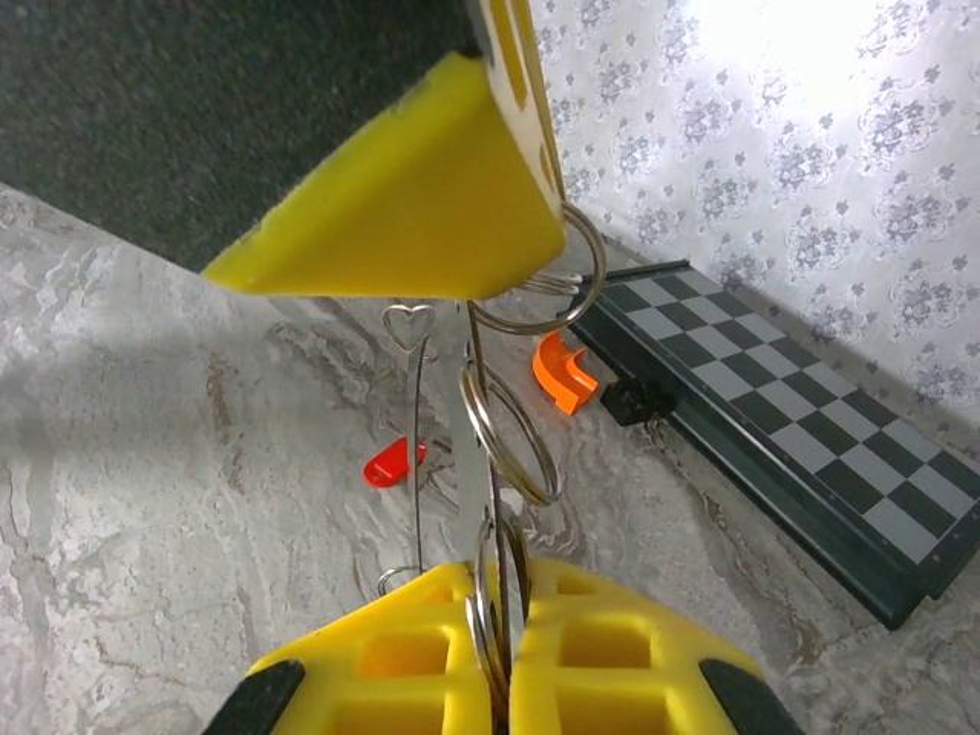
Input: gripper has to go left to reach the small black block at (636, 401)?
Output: Nope.
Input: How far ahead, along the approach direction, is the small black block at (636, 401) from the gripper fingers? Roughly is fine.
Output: 35 cm.
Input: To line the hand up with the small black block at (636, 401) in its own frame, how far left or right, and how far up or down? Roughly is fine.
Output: 11 cm to the right / 15 cm down.
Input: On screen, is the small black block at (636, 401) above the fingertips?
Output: Yep.
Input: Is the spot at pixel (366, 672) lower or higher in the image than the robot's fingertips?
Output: Lower.
